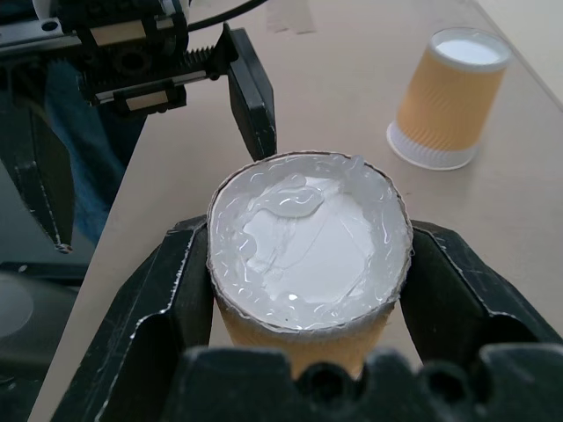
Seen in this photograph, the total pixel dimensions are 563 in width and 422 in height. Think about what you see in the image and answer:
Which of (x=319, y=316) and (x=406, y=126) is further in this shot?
(x=406, y=126)

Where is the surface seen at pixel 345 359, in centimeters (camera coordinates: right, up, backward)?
(1.7, -3.6, -8.5)

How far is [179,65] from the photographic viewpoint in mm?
158

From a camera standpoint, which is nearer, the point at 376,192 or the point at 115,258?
the point at 376,192

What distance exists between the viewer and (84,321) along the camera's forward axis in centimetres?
21.0

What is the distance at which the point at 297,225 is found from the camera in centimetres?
9.3

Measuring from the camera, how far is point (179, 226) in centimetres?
9.5

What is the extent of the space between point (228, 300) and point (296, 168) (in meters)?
0.045

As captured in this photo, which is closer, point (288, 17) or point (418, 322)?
point (418, 322)

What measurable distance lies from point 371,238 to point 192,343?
49 mm

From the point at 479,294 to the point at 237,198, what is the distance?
6.2 cm

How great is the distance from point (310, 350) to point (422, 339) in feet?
0.093

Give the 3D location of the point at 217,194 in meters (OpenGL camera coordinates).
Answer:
(-0.017, 0.004, -0.099)

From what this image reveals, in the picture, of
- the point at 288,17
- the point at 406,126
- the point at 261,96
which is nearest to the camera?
the point at 261,96

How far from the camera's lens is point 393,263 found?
0.268 ft

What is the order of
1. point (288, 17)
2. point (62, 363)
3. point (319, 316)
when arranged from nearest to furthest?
point (319, 316) < point (62, 363) < point (288, 17)

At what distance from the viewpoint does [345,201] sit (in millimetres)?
96

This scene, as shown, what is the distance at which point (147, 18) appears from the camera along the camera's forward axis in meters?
0.129

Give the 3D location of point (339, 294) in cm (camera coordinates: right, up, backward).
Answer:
(1.5, -1.9, -8.0)

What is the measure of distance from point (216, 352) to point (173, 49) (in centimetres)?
14.0

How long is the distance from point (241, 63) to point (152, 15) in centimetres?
3.7

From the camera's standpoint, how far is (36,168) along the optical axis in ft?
0.363

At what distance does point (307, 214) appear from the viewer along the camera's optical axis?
0.308 feet
